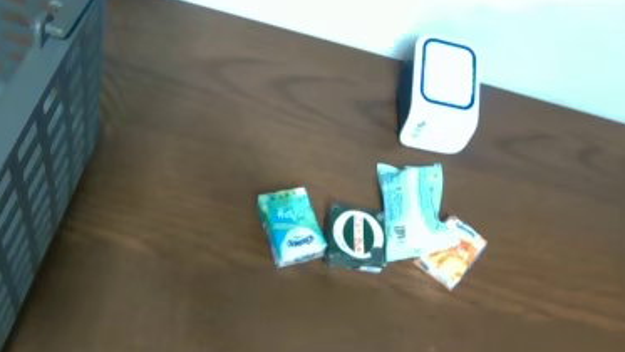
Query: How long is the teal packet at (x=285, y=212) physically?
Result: About 7.6 cm.
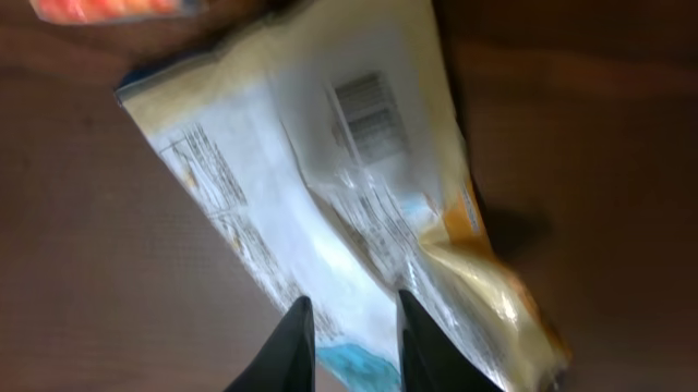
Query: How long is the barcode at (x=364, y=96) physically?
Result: About 3.3 cm.
